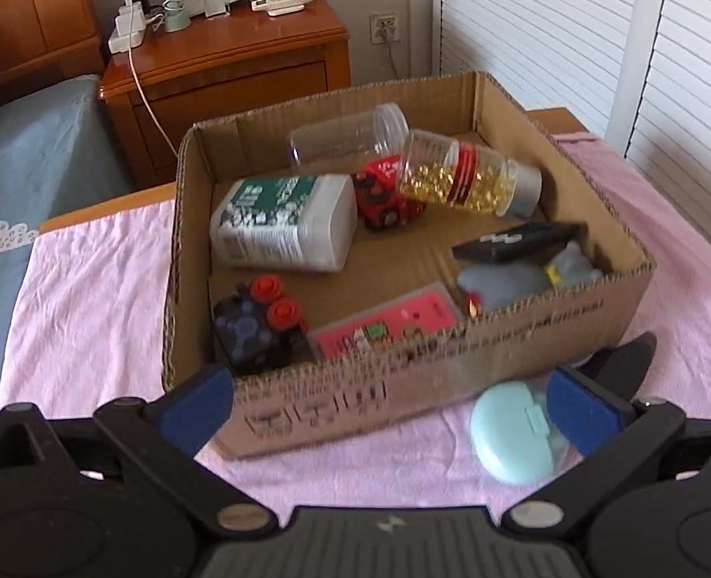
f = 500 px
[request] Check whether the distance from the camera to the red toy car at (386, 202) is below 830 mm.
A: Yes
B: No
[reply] A: Yes
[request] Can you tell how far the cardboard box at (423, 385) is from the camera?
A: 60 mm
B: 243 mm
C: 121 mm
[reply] B: 243 mm
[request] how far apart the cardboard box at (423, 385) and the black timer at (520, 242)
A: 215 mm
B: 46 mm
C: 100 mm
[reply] C: 100 mm
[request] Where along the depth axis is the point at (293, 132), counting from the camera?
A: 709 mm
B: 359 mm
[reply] B: 359 mm
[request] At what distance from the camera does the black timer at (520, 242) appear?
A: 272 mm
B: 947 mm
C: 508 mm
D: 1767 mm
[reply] A: 272 mm
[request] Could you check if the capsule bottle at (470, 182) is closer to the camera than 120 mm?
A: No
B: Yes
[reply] A: No
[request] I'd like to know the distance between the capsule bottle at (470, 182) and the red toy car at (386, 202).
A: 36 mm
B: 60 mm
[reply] B: 60 mm
